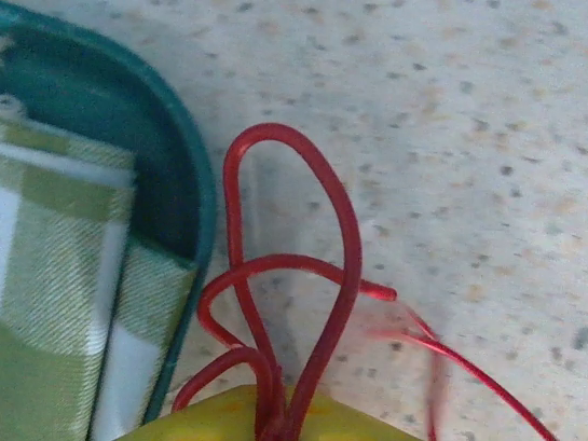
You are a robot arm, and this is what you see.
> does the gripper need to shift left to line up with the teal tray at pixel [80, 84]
Yes.
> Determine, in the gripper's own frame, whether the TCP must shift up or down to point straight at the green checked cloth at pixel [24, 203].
It's up.
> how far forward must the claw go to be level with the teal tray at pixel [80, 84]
That'd be 0.029m.
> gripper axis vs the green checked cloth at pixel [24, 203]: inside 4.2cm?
No.
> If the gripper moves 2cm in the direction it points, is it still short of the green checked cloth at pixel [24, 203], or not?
No.
